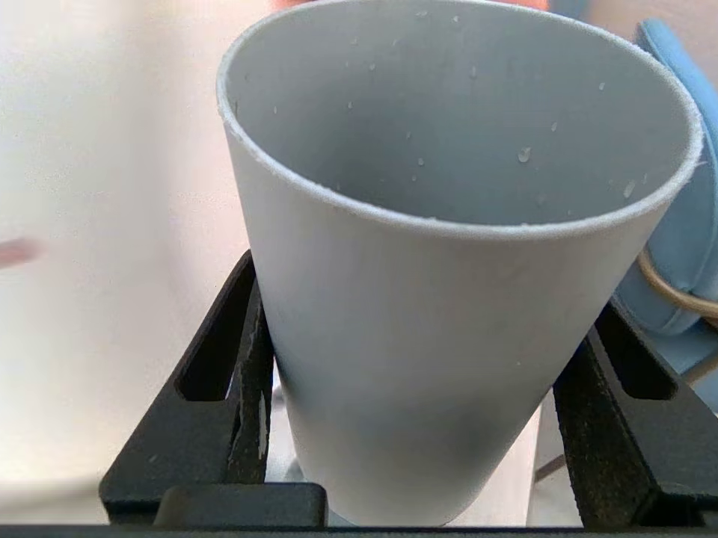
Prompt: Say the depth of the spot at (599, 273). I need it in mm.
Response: around 61 millimeters

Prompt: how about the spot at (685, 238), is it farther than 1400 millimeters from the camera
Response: no

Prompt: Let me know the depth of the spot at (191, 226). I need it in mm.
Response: around 156 millimeters

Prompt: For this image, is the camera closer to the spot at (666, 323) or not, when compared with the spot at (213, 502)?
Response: no

